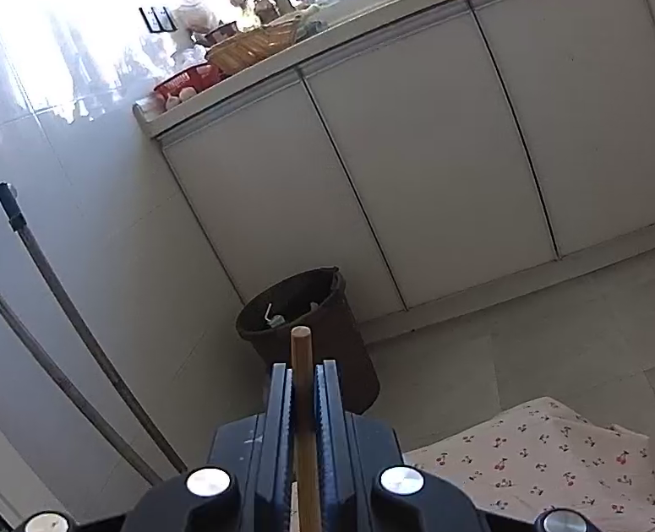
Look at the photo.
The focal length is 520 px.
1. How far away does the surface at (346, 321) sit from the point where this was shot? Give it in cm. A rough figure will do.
About 112 centimetres
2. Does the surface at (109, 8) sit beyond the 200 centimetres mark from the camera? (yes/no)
No
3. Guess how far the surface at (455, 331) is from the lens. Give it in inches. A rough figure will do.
About 51 inches
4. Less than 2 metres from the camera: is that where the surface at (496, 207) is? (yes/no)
Yes
